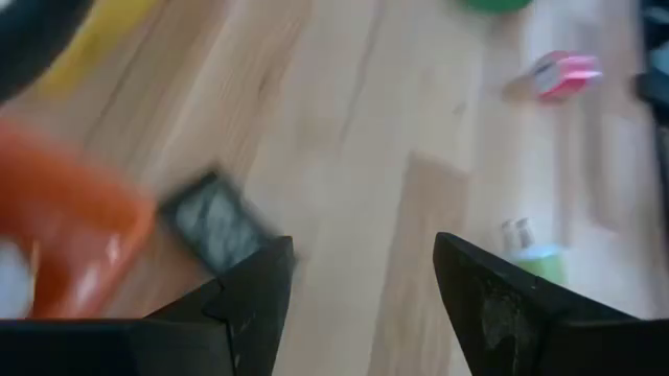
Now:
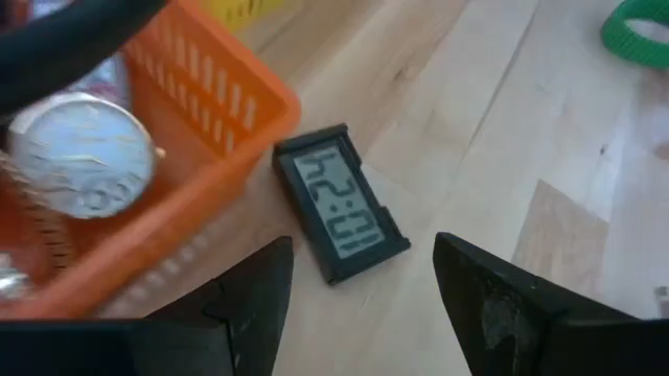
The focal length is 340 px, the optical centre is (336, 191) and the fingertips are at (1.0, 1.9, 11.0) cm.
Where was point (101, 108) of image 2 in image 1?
out of view
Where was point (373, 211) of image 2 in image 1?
[261, 233]
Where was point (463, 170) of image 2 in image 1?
[339, 164]
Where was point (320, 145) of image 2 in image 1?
[200, 191]
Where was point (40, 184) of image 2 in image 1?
out of view
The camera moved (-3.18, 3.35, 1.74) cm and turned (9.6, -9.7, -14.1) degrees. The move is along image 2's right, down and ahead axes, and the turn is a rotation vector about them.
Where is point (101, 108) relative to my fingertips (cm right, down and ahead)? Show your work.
Match in image 1: out of view, so can't triangulate
Depth by eye: about 11.0 cm
Right of the camera = (x - centre x) * depth / focal length = (101 - 336) * 11.0 / 340 = -7.6 cm
Down from the camera = (y - centre y) * depth / focal length = (108 - 191) * 11.0 / 340 = -2.7 cm
From the fingertips = (right, down, depth) - fingertips = (-7.6, -2.7, 11.0) - (1.0, 1.9, 11.0) = (-8.6, -4.6, 0.0) cm
Between the fingers? no
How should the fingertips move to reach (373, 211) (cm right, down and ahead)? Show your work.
Match in image 1: (261, 233)
Lens distortion: small
With the camera's turn undone = (261, 233) rotated by (-9.6, 9.7, 14.1) degrees = (303, 277)
Shift in x = 303 - 373 = -70 px
Pixels from centre = 303 - 336 = -33 px
Depth = (focal length * move right - pixels from centre * move ahead) / shift = (340 * (-3.18) - (-33) * 1.74) / (-70) = (-1081.2 - (-57.42)) / (-70) = -1023.78 / (-70) = 14.6 cm
Right of the camera = (x - centre x) * depth / focal length = (373 - 336) * 14.6 / 340 = 1.6 cm
Down from the camera = (y - centre y) * depth / focal length = (211 - 191) * 14.6 / 340 = 0.9 cm
From the fingertips = (right, down, depth) - fingertips = (1.6, 0.9, 14.6) - (1.0, 1.9, 11.0) = (0.6, -1.0, 3.6) cm
Between the fingers? no
